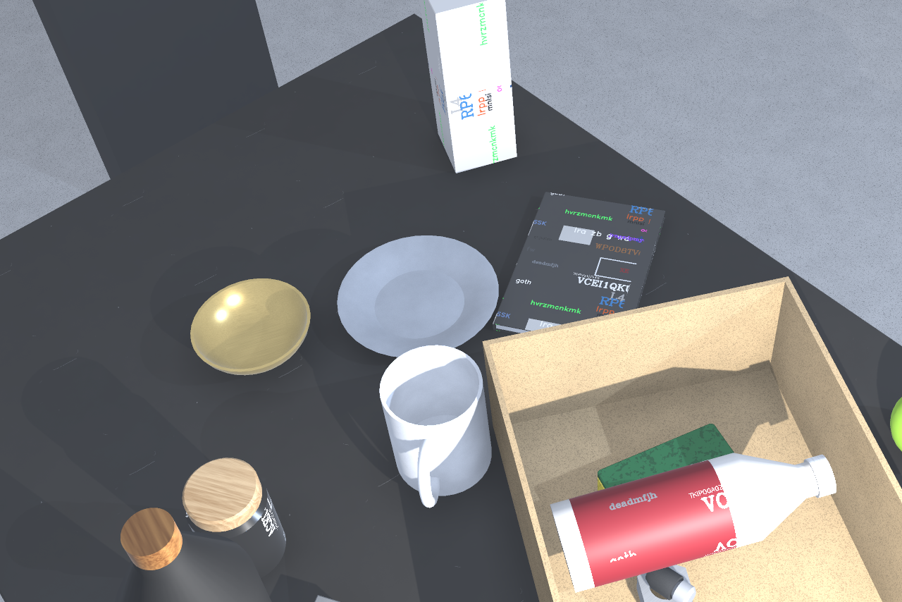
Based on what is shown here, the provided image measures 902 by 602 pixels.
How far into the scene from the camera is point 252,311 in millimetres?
1140

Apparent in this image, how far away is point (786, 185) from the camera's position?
251.9 cm

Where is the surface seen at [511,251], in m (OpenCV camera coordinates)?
(0.061, -0.050, 1.171)

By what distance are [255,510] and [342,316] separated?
264mm

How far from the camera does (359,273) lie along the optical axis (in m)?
1.15

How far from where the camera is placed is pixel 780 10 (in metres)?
2.93

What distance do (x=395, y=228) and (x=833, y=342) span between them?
1.480 ft

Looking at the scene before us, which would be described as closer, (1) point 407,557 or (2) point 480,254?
(1) point 407,557

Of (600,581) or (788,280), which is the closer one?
(600,581)

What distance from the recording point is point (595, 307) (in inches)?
43.21

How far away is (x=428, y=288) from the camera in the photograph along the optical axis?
114.3cm

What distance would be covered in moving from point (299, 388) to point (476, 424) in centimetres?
21.6

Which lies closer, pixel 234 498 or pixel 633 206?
pixel 234 498

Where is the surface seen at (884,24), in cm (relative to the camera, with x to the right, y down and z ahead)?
(107.3, -68.4, 285.1)

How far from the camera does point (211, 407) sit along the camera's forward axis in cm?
107.7

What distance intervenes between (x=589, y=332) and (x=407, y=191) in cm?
36.3

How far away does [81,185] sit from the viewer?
275.3 cm
